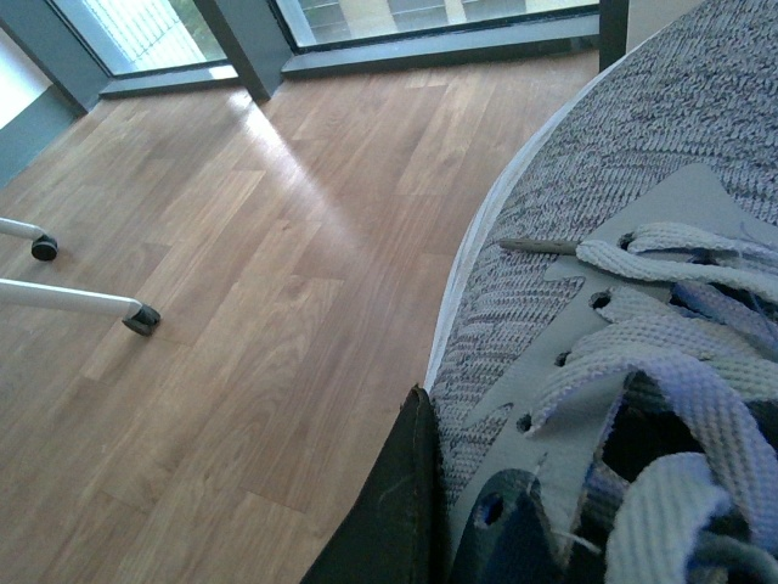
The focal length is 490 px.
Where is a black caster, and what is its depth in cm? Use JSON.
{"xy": [147, 316], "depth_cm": 90.0}
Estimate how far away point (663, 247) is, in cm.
8.1
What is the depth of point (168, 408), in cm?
78.2
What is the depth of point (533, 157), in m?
0.133
